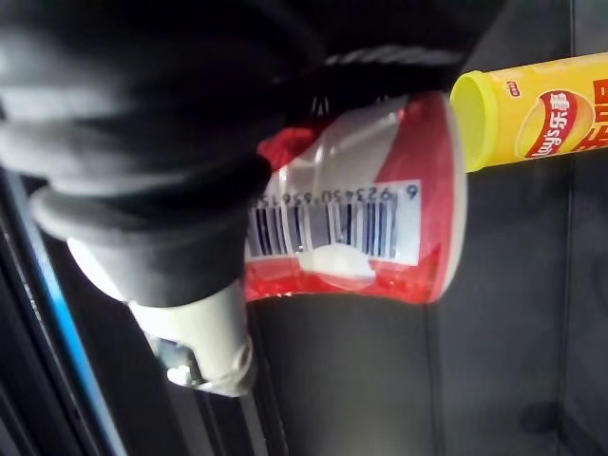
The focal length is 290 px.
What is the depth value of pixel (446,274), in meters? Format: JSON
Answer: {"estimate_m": 0.078}
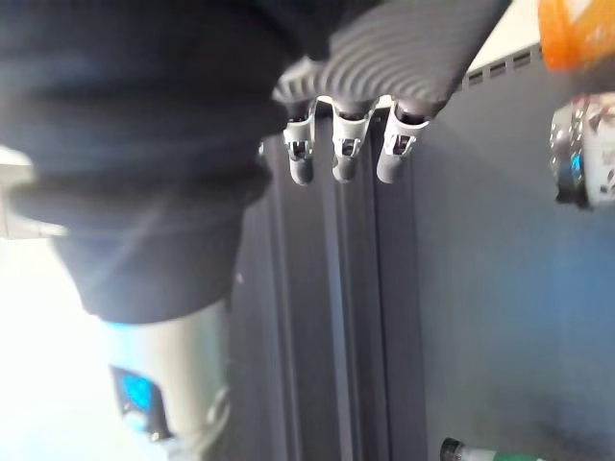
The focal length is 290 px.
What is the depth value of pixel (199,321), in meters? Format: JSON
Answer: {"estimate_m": 0.070}
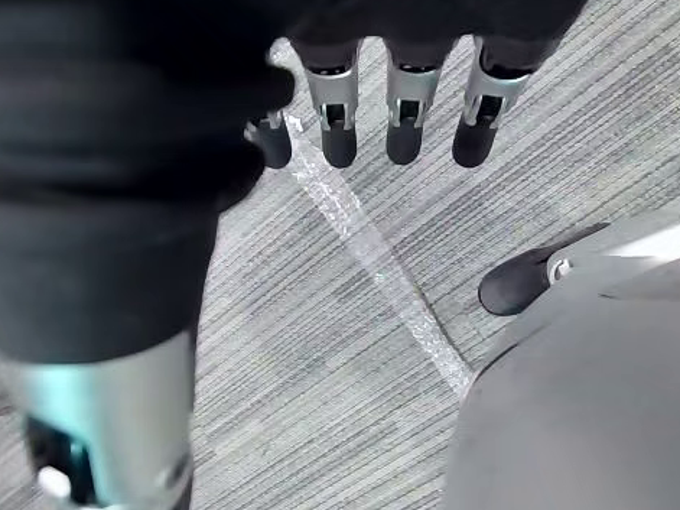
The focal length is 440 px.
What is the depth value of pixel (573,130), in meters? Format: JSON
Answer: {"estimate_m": 0.534}
